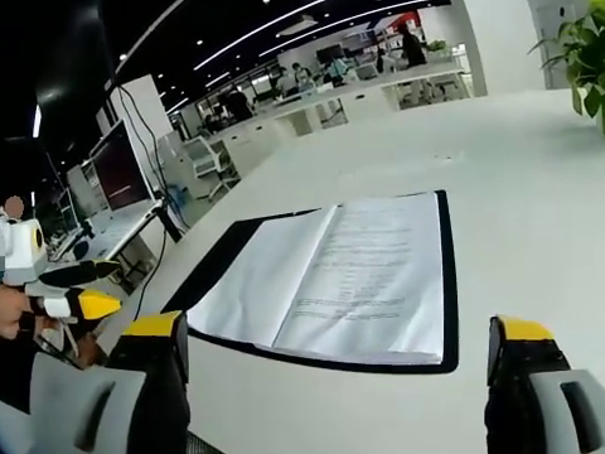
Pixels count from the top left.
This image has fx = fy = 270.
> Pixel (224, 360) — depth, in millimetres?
306
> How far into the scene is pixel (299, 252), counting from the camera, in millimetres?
426
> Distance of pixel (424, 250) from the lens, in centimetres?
31.5
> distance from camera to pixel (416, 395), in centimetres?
18.5
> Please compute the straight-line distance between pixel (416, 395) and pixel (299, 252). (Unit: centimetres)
28.3
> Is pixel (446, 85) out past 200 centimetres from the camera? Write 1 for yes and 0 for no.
1
